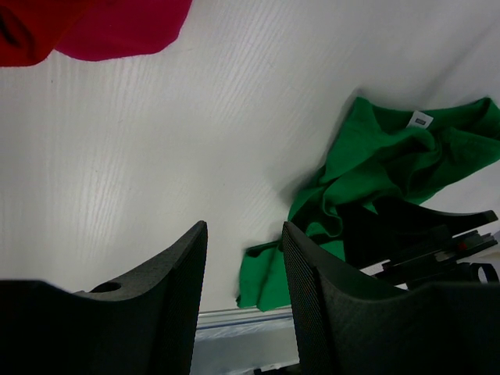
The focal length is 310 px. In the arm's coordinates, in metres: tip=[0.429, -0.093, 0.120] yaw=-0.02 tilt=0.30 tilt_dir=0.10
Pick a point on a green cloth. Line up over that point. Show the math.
Green cloth: at (380, 156)
Going straight down, the gripper lands at: (200, 107)
Offset right in the picture: about 0.164 m
Offset up in the picture: about -0.074 m
Picture right, in the arm's axes = (cos(yaw), sin(yaw)) = (cos(-0.02), sin(-0.02)) = (1.000, -0.020)
Picture up, in the arm's axes = (-sin(yaw), cos(yaw)) = (0.020, 1.000)
Move = offset right * picture right + offset up * picture up = 0.164 * (1.000, -0.020) + (-0.074) * (0.020, 1.000) = (0.163, -0.077) m
New position = tip + move = (0.429, -0.093) + (0.163, -0.077) = (0.592, -0.170) m
Length of the move = sqrt(0.163^2 + (-0.077)^2) = 0.180 m
Lined up already (within 0.02 m)? 0.180 >= 0.02, so no
